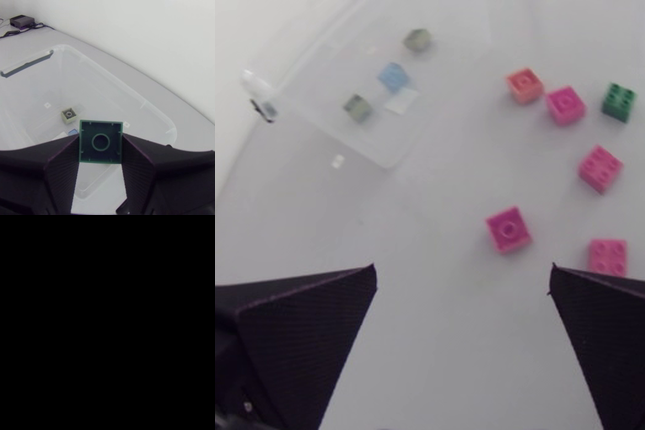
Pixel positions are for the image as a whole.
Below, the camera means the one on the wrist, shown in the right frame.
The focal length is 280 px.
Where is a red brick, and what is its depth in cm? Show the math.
Position in the image: (508, 231)
Edge pixels: (500, 212), (516, 251)
Size in pixels = √((516 − 500)² + (251 − 212)²) = 42 px
Actual size ≈ 3.7 cm
Distance from the camera = focal length × actual size / size in pixels = 280 × 3.7 / 42 = 24.7 cm
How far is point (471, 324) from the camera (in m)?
0.236
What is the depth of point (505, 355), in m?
0.218
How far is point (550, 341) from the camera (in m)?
0.210
